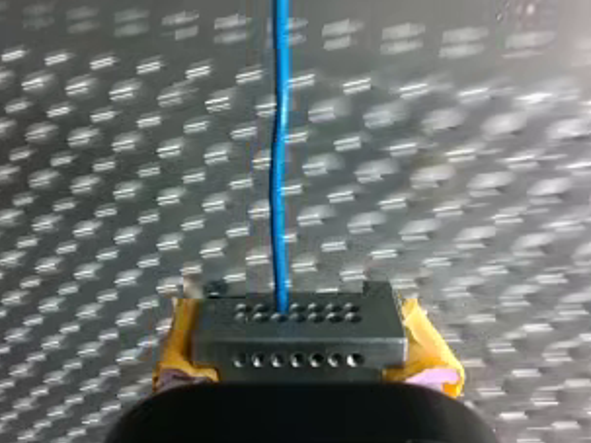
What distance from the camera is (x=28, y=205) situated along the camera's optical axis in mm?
258

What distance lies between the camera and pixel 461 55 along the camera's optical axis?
0.646ft

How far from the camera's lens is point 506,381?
0.231 metres

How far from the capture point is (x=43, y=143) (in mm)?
246

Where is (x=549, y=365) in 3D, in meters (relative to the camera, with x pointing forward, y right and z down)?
(0.225, 0.097, 0.055)

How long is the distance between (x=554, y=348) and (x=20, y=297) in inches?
9.21

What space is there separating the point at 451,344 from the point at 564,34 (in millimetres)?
118

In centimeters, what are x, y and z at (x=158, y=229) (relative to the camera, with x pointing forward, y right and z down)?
(24.6, -5.7, 0.3)

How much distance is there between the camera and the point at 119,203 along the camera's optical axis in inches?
9.71

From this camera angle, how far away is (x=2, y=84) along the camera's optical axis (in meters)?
0.242

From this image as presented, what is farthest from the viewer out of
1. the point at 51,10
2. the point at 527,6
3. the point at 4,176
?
the point at 4,176

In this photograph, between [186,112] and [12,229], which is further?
[12,229]

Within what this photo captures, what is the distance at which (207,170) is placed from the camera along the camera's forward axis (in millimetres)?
232

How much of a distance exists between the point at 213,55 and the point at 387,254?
0.324 ft

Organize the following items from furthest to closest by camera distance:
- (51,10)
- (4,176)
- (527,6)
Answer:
(4,176) → (51,10) → (527,6)

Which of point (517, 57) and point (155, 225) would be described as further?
point (155, 225)

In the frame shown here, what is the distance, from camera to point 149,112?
23.0cm

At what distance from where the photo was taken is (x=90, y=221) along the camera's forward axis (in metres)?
0.253

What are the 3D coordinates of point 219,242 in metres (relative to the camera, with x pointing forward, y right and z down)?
(0.242, -0.031, 0.009)

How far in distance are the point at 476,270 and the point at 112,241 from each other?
0.496ft

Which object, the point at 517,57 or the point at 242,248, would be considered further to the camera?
the point at 242,248

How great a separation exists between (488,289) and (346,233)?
0.187ft

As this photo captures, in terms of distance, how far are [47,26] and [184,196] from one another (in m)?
0.083
